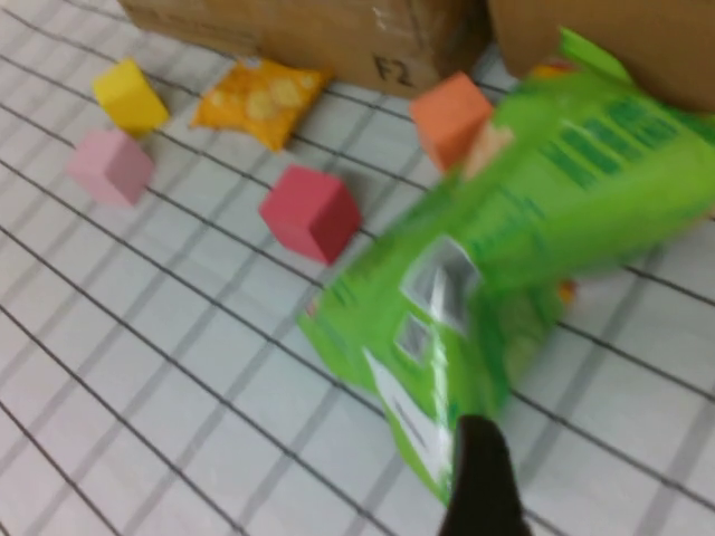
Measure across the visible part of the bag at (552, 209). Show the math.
Real size ≈ 16.1 cm
Edges: (381, 400), (652, 98)
Size in the image = √((652 - 381)² + (400 - 98)²) = 406 px
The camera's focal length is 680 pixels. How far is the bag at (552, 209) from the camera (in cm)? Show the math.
Depth = focal length × real size / size in the image = 680 × 16.1 / 406 = 27.0 cm
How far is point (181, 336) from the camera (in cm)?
37.8
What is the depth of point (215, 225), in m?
0.413
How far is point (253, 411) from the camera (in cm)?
33.9
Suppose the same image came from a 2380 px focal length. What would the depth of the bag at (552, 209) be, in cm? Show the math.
Depth = focal length × real size / size in the image = 2380 × 16.1 / 406 = 94.4 cm
